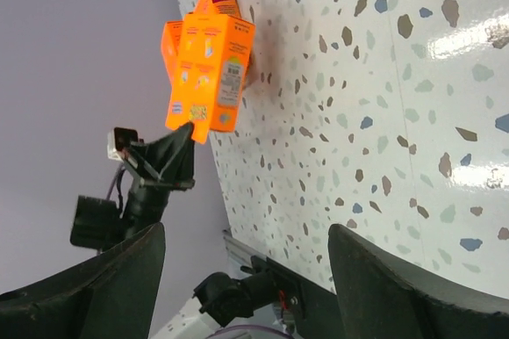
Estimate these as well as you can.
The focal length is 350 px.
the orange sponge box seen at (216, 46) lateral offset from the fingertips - Left: 3.9 cm.
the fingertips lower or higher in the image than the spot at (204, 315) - Higher.
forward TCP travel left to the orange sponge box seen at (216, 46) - 31.5 cm.
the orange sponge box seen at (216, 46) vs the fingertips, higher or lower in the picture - Higher.
